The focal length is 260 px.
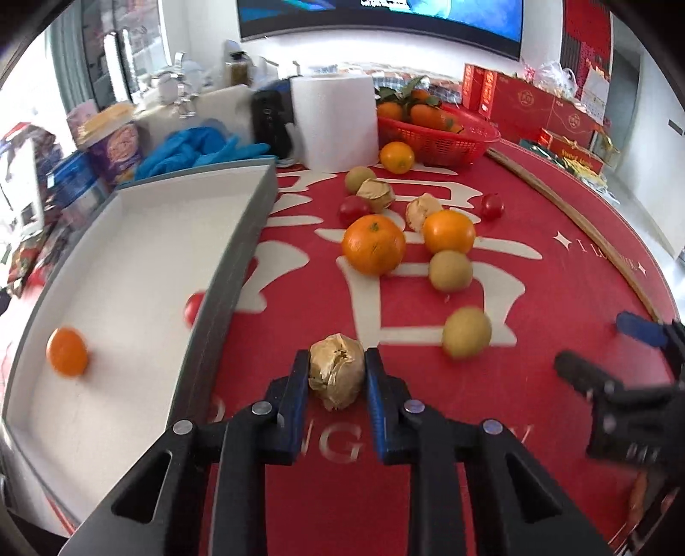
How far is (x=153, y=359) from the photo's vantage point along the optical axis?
12.7cm

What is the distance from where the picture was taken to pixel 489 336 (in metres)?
0.114

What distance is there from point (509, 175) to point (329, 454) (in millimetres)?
353

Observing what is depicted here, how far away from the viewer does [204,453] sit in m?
0.063

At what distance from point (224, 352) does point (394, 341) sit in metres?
0.093

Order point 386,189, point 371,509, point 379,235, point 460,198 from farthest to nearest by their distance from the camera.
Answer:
point 460,198 > point 386,189 > point 379,235 > point 371,509

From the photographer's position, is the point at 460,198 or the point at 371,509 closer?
the point at 371,509

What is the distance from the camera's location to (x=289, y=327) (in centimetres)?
14.3

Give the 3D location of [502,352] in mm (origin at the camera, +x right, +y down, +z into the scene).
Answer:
(96, 35, 126)

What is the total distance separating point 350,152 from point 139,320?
23.3cm

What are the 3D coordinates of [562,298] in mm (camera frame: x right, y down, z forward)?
(172, 5, 145)

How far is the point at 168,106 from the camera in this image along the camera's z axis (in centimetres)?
20.4

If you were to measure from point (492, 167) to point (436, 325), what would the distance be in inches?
10.38

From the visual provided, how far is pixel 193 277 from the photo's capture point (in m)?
0.164

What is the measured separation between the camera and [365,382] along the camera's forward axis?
0.105 meters

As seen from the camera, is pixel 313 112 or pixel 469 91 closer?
pixel 313 112

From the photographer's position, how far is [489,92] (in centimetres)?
88.7

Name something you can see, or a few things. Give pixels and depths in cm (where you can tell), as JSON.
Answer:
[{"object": "grey-walled white tray", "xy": [240, 257], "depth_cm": 14.8}, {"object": "red tomato", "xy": [194, 307]}, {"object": "paper towel roll", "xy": [336, 120], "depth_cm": 20.2}, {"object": "papery brown husked fruit", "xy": [336, 370], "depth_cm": 9.9}]
